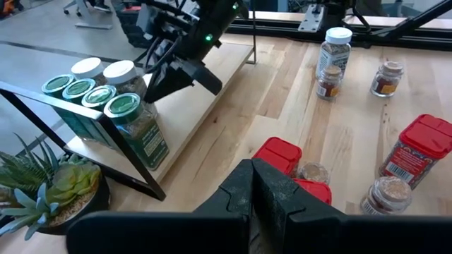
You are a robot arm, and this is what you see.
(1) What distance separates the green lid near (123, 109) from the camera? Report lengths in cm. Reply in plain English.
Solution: Looking through the camera, the green lid near (123, 109) is about 26.5 cm away.
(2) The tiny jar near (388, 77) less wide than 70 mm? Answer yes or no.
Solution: Yes
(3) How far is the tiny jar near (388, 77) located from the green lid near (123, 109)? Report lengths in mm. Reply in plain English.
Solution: A straight line from the tiny jar near (388, 77) to the green lid near (123, 109) would be 448 mm long.
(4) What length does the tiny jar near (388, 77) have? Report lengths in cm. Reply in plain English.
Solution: Lengthwise, the tiny jar near (388, 77) comes in at around 6.6 cm.
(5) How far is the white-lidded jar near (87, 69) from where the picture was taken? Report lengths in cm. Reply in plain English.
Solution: Relative to the camera, the white-lidded jar near (87, 69) sits at a depth of 33.4 cm.
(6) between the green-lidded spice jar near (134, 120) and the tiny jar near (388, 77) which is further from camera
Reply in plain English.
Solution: Ranking the green-lidded spice jar near (134, 120) and the tiny jar near (388, 77) by depth, the farther comes out as the tiny jar.
